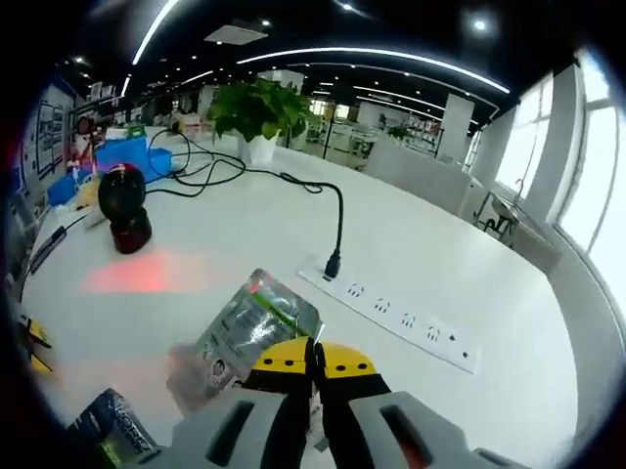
- Where in the image do you see a white power strip, and how far from the camera (in cm)?
- column 396, row 313, 25.4 cm
- Do you have the potted plant in sight? (yes/no)
- Yes.
